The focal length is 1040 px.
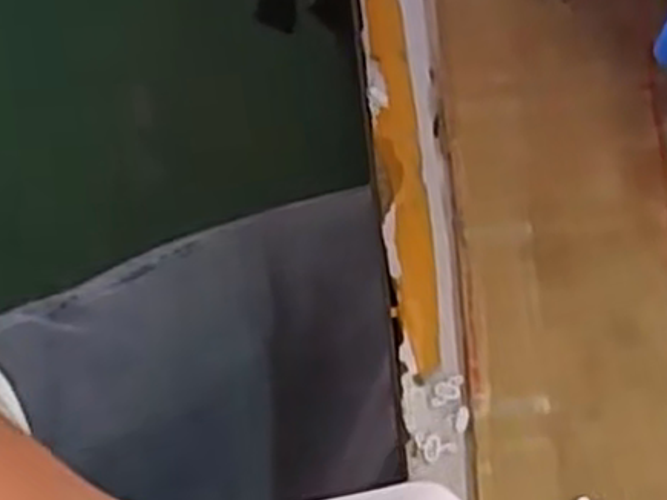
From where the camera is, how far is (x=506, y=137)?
392mm

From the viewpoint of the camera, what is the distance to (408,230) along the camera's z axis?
1.285ft

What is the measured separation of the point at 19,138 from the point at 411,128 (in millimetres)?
803

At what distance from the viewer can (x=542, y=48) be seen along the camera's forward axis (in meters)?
0.398

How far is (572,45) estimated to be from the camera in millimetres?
398

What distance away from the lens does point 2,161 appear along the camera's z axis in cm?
112.9

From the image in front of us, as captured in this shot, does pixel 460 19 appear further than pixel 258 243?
No

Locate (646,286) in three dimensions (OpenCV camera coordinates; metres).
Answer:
(0.115, 0.013, 0.374)

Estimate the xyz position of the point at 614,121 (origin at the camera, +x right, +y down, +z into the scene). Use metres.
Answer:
(0.108, -0.049, 0.392)

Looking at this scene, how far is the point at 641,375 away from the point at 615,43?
129 millimetres

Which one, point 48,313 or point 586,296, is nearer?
point 586,296

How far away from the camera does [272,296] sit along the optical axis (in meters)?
0.553

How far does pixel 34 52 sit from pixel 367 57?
73.1 centimetres

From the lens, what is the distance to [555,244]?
0.382 metres

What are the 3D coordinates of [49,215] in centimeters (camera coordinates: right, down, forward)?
(-29.7, -3.9, 115.6)

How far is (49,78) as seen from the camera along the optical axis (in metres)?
1.079

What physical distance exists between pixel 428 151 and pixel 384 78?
0.111 feet

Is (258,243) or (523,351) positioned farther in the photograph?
(258,243)

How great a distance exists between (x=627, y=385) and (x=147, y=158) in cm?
82.8

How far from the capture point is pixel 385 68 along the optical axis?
40.5 cm

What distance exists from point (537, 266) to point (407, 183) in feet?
0.194
